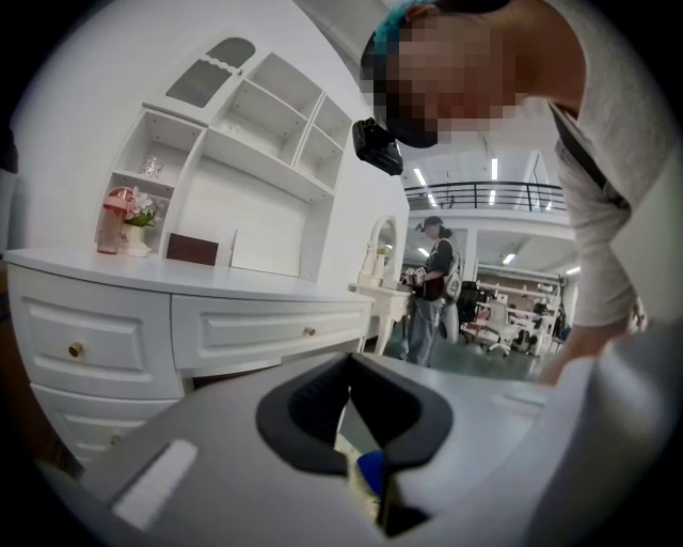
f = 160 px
The spot at pixel 199,272 has a depth from the camera of 33.4 cm.
The spot at pixel 306,214 sits 101.3 cm from the camera.
Measured from the camera, the farther of the spot at pixel 414,171 and the spot at pixel 225,331 is the spot at pixel 414,171.
Relative to the camera, the spot at pixel 461,231 sits at a depth of 325.2 cm.
